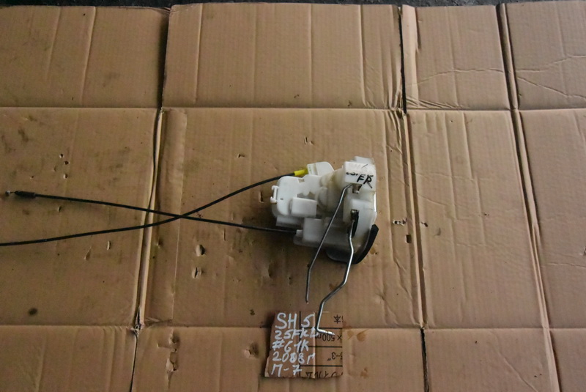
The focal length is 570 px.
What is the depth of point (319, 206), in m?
0.838
